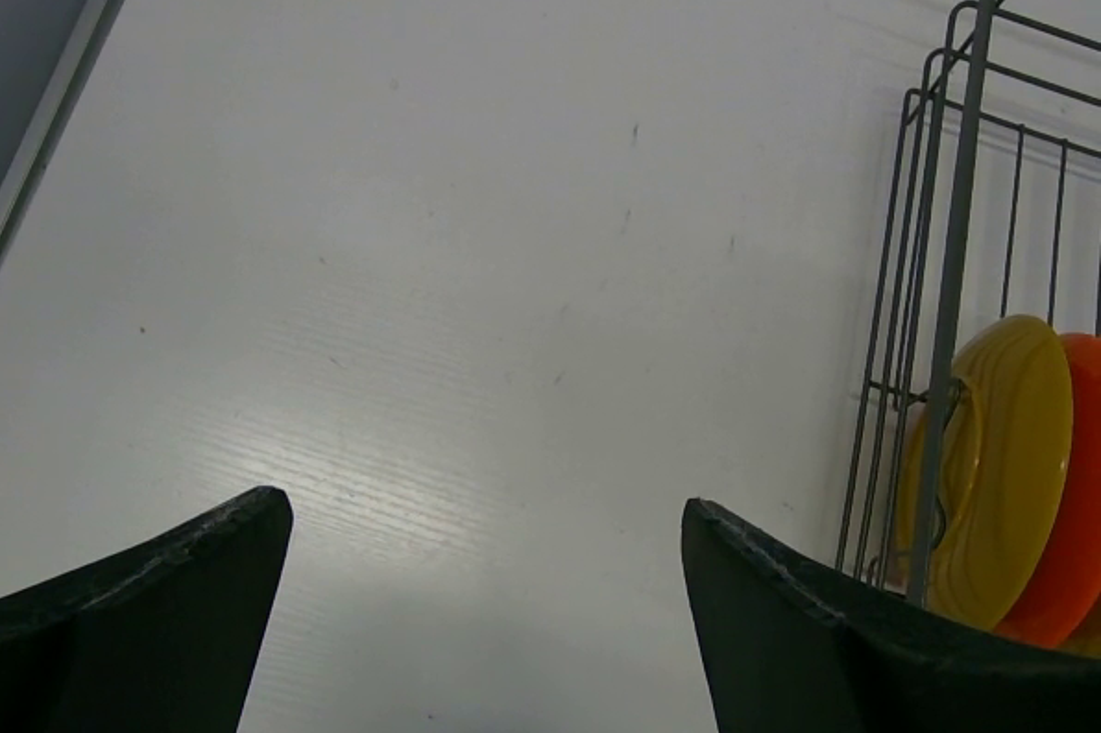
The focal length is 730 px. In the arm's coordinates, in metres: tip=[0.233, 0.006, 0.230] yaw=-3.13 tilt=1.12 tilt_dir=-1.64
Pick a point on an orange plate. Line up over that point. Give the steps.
Orange plate: pixel (1061, 589)
Going straight down, the gripper lands at: (433, 561)
Error right in the picture ≈ 0.231 m
Error up in the picture ≈ -0.015 m
Picture right, in the arm's axes = (cos(yaw), sin(yaw)) = (cos(-3.13), sin(-3.13)) = (-1.000, -0.012)
Picture up, in the arm's axes = (-sin(yaw), cos(yaw)) = (0.012, -1.000)
Move = error right × picture right + error up × picture up = 0.231 × (-1.000, -0.012) + (-0.015) × (0.012, -1.000) = (-0.231, 0.012) m
Goal = tip + move = (0.233, 0.006) + (-0.231, 0.012) = (0.002, 0.018) m
Distance to move = √((-0.231)² + 0.012²) = 0.231 m
Lined up already (within 0.02 m)? 0.231 ≥ 0.02, so no
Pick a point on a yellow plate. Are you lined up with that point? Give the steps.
Yellow plate: pixel (1009, 432)
Going straight down, the gripper lands at: (433, 561)
Error right in the picture ≈ 0.217 m
Error up in the picture ≈ 0.044 m
Picture right, in the arm's axes = (cos(yaw), sin(yaw)) = (cos(-3.13), sin(-3.13)) = (-1.000, -0.012)
Picture up, in the arm's axes = (-sin(yaw), cos(yaw)) = (0.012, -1.000)
Move = error right × picture right + error up × picture up = 0.217 × (-1.000, -0.012) + 0.044 × (0.012, -1.000) = (-0.216, -0.047) m
Goal = tip + move = (0.233, 0.006) + (-0.216, -0.047) = (0.017, -0.041) m
Distance to move = √((-0.216)² + (-0.047)²) = 0.221 m
Lined up (within 0.02 m)? 0.221 ≥ 0.02, so no
